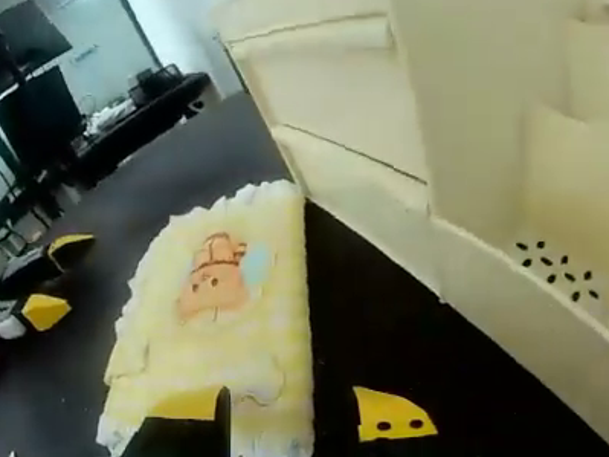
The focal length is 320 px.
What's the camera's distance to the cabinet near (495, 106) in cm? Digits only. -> 9.4
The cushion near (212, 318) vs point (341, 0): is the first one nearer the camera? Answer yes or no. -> no
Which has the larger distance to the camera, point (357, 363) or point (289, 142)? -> point (289, 142)
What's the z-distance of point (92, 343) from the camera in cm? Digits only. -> 20.3
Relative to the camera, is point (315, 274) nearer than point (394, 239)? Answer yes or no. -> no
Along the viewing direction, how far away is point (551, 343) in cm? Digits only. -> 7.5
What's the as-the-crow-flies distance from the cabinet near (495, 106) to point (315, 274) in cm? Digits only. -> 12.5
